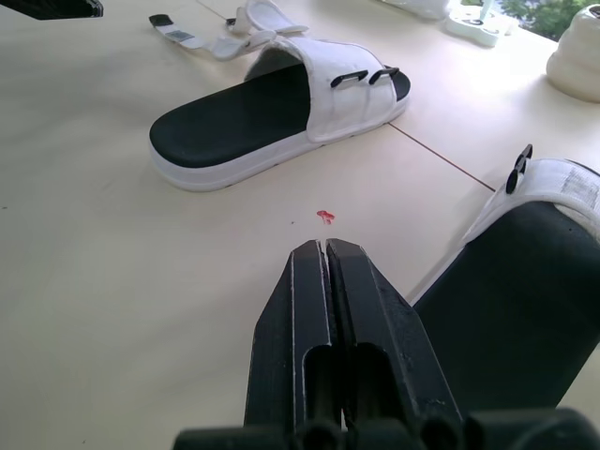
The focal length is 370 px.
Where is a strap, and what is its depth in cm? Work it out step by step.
Pixel: (349, 105)
Opposite edges: (278, 36), (372, 127)
Span in pixels = √((372 - 278)² + (127 - 36)²) = 131 px
True span ≈ 9.9 cm
Depth = focal length · true span / span in pixels = 370 · 9.9 / 131 = 28.0 cm
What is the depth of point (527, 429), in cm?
5.0
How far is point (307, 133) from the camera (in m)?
0.264
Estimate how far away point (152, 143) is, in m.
0.238
